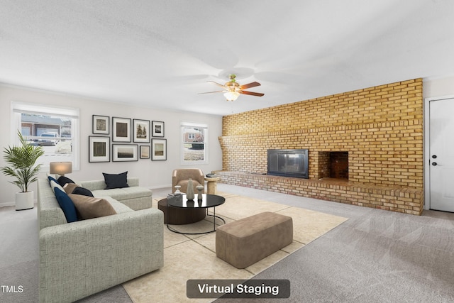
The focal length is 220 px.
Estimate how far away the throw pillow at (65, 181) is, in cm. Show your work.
Edges: (58, 183), (72, 180)
Physical size ≈ 20.7 cm
Apparent size = √((72 − 58)² + (183 − 180)²) = 14 px
Distance = focal length × physical size / apparent size = 220 × 20.7 / 14 = 325.3 cm
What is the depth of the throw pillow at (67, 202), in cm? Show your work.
Edges: (57, 187), (74, 222)
Physical size ≈ 33.4 cm
Apparent size = √((74 − 57)² + (222 − 187)²) = 39 px
Distance = focal length × physical size / apparent size = 220 × 33.4 / 39 = 188.4 cm
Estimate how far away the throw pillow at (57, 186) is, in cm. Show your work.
Edges: (50, 180), (64, 193)
Physical size ≈ 22.4 cm
Apparent size = √((64 − 50)² + (193 − 180)²) = 19 px
Distance = focal length × physical size / apparent size = 220 × 22.4 / 19 = 259.4 cm
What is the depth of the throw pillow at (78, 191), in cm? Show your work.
Edges: (63, 188), (91, 191)
Physical size ≈ 31.4 cm
Apparent size = √((91 − 63)² + (191 − 188)²) = 28 px
Distance = focal length × physical size / apparent size = 220 × 31.4 / 28 = 246.7 cm
